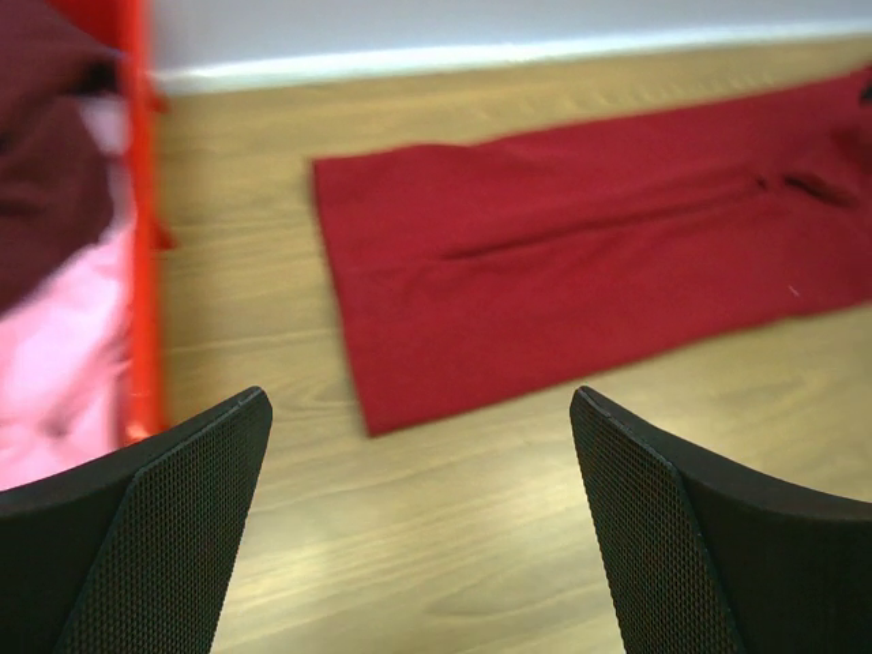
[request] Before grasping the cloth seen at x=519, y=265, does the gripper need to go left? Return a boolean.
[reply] False
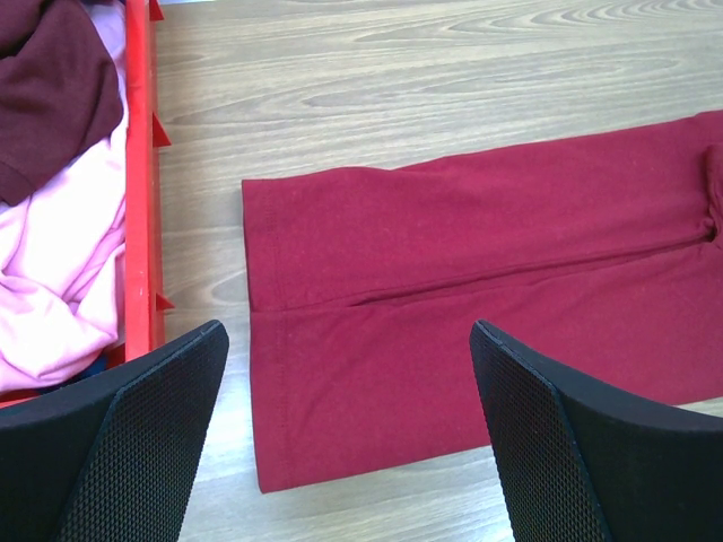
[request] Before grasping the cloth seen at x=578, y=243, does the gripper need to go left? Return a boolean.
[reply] False
